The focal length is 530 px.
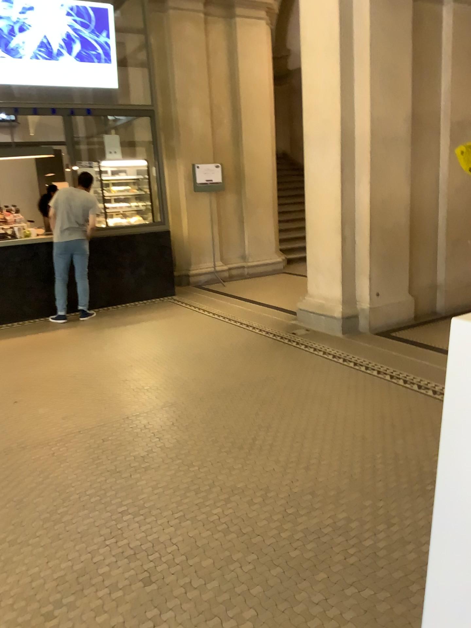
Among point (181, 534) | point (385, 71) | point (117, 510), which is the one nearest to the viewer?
point (181, 534)

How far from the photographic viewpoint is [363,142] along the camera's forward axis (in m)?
4.71

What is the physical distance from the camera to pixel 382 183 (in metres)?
4.75

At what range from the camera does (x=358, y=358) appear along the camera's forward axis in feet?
14.0

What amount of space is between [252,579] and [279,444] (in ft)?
3.45

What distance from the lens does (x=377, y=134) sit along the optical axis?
4.66m

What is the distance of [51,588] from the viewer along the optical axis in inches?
77.8

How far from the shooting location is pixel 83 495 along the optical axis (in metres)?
2.56

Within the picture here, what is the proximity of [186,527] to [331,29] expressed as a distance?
4227mm

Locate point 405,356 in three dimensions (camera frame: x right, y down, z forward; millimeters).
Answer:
(1357, 351, 4238)

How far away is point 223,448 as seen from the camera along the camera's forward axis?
2.94m

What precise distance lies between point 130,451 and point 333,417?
1242 mm

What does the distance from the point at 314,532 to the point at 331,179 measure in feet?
11.5

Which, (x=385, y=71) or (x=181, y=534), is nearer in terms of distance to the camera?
(x=181, y=534)

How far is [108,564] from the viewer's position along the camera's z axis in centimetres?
209

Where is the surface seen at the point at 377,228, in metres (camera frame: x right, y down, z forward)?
(1.30, -0.77, 4.82)

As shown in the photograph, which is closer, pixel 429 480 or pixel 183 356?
pixel 429 480

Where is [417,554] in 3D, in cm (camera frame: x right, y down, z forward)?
(69, 93, 202)

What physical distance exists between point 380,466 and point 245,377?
1.54m

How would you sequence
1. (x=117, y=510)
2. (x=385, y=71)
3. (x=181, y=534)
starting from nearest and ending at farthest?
(x=181, y=534) < (x=117, y=510) < (x=385, y=71)

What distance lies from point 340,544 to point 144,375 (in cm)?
243

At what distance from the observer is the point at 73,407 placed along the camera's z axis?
12.0ft
